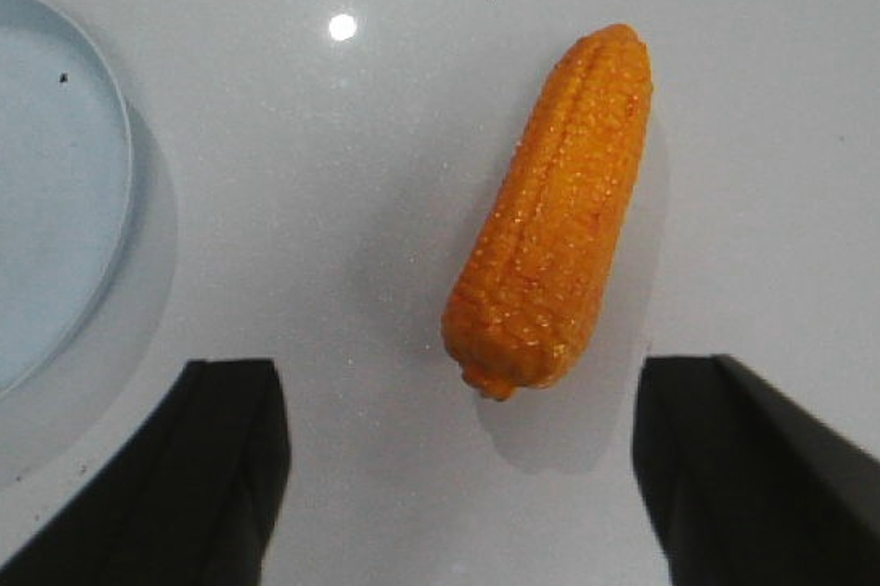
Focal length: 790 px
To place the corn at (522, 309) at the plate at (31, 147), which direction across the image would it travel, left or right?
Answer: Left.
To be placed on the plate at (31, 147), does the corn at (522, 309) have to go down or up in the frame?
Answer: Up.
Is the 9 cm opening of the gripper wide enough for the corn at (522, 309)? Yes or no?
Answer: Yes.
